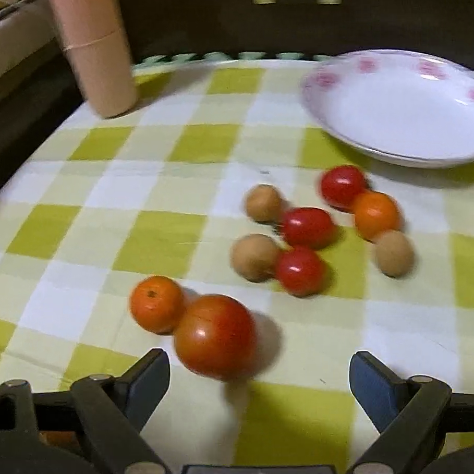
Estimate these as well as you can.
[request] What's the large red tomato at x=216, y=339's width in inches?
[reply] 1.7in
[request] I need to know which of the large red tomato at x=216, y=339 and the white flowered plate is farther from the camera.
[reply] the white flowered plate
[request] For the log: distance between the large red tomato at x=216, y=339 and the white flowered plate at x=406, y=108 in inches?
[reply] 10.9in
